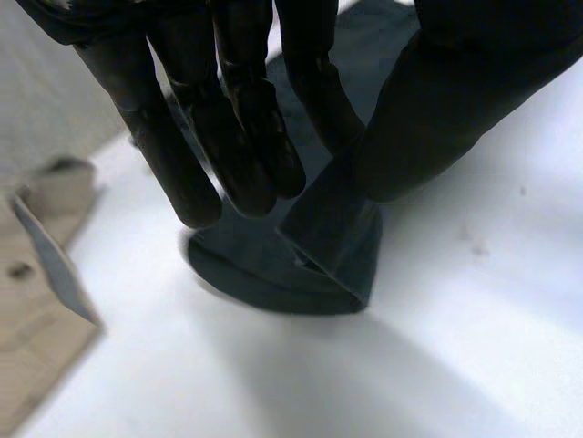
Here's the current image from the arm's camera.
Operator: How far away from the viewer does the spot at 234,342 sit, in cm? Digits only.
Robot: 24.0
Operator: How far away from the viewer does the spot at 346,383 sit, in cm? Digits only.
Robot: 19.2
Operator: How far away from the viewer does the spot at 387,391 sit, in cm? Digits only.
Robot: 18.4
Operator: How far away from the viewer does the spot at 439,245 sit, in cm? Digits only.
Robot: 23.0
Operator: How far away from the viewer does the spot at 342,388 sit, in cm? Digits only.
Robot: 19.2
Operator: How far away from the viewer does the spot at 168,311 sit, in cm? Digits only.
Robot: 28.5
